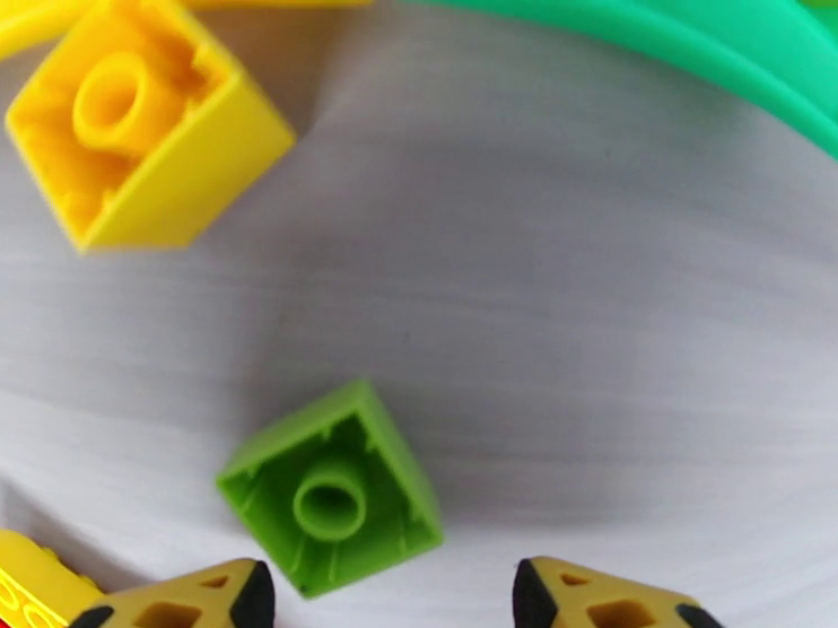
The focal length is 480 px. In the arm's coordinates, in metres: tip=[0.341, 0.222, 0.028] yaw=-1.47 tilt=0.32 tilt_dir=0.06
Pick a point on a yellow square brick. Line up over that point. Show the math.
Yellow square brick: at (140, 124)
Spot straight below the gripper: (411, 538)
Gap right in the picture: about -0.038 m
Gap up in the picture: about 0.084 m
Picture right, in the arm's axes = (cos(yaw), sin(yaw)) = (cos(-1.47), sin(-1.47)) = (0.101, -0.995)
Picture up, in the arm's axes = (-sin(yaw), cos(yaw)) = (0.995, 0.101)
Move = gap right * picture right + gap up * picture up = -0.038 * (0.101, -0.995) + 0.084 * (0.995, 0.101) = (0.080, 0.046) m
New position = tip + move = (0.341, 0.222) + (0.080, 0.046) = (0.421, 0.268) m
Length of the move = sqrt(0.080^2 + 0.046^2) = 0.092 m
Lined up before moving (within 0.02 m)? 0.092 >= 0.02, so no
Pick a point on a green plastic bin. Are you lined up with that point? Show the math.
Green plastic bin: at (689, 45)
Spot straight below the gripper: (411, 538)
Gap right in the picture: about 0.049 m
Gap up in the picture: about 0.105 m
Picture right, in the arm's axes = (cos(yaw), sin(yaw)) = (cos(-1.47), sin(-1.47)) = (0.101, -0.995)
Picture up, in the arm's axes = (-sin(yaw), cos(yaw)) = (0.995, 0.101)
Move = gap right * picture right + gap up * picture up = 0.049 * (0.101, -0.995) + 0.105 * (0.995, 0.101) = (0.109, -0.038) m
New position = tip + move = (0.341, 0.222) + (0.109, -0.038) = (0.450, 0.184) m
Length of the move = sqrt(0.109^2 + (-0.038)^2) = 0.115 m
Lined up (within 0.02 m)? 0.115 >= 0.02, so no
